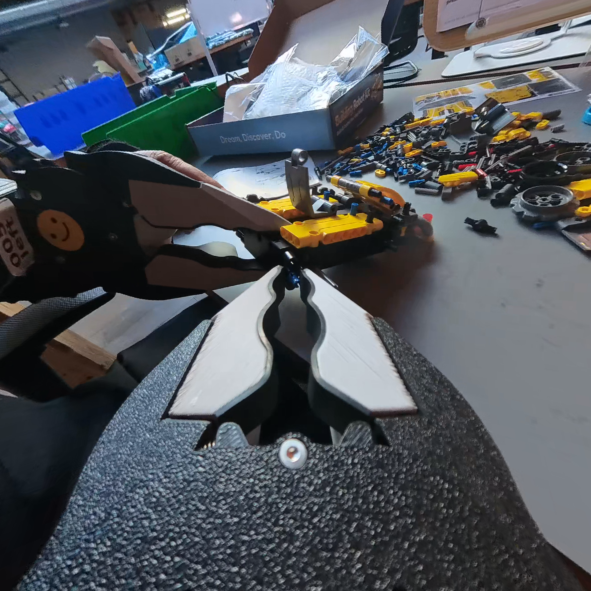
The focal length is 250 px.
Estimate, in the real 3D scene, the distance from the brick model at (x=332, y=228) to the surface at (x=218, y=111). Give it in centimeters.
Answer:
55.6 centimeters.
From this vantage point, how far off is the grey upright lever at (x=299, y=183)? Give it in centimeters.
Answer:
16.1 centimeters.
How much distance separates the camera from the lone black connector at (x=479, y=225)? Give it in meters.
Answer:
0.205 meters.
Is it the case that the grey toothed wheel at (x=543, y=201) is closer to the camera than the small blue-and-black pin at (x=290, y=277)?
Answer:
No.
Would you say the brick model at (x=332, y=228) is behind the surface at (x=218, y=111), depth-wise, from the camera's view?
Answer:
No.
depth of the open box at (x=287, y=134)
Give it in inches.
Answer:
15.6 inches.
